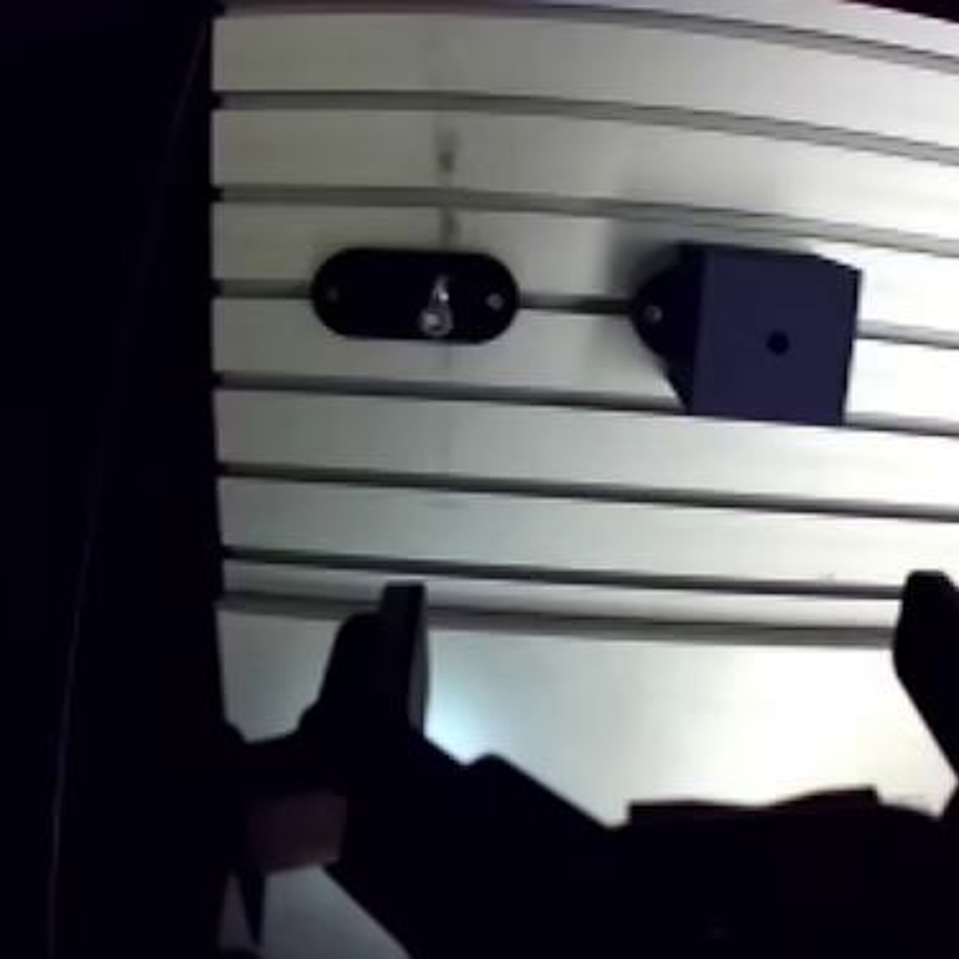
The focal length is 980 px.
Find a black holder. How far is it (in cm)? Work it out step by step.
Position in the image: (748, 312)
Opposite edges: (736, 416), (751, 251)
Span in pixels = sqrt((751 - 736)^2 + (416 - 251)^2) = 166 px
True span: about 7.5 cm
Depth = focal length * true span / span in pixels = 980 * 7.5 / 166 = 44.3 cm
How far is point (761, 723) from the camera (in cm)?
55.5
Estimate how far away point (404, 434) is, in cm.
51.8
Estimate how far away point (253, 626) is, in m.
0.543
